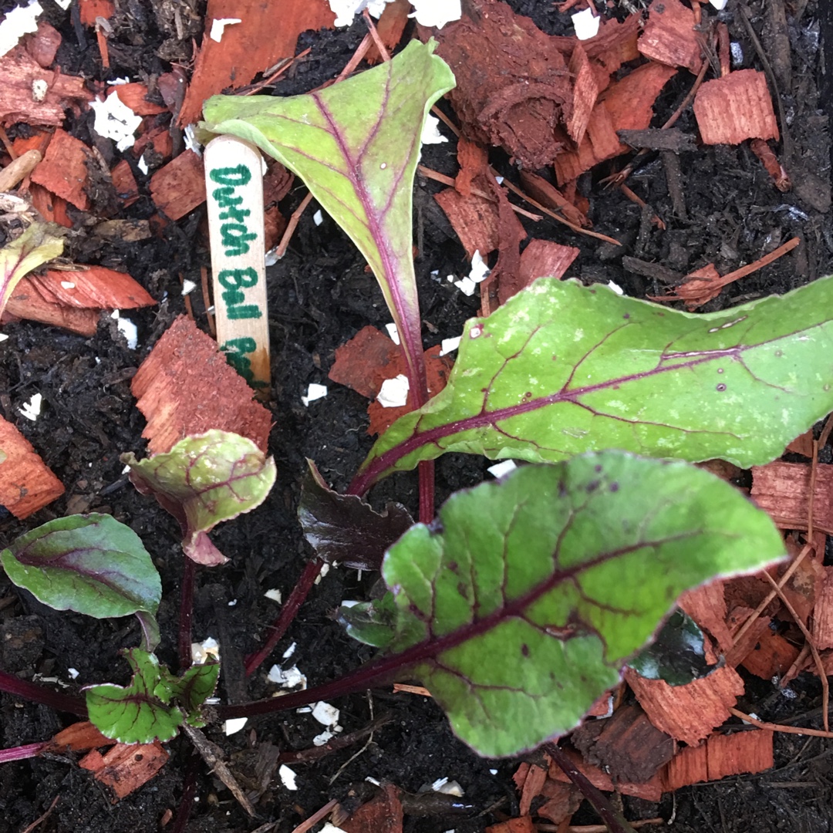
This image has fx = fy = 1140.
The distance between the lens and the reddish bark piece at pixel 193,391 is 0.226 m.
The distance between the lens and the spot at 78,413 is 0.231 m.
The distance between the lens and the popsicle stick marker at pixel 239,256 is 0.234 m.
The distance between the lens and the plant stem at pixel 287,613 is 0.223 m.
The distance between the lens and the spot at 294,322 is 0.242 m.
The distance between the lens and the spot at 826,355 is 0.196 m.
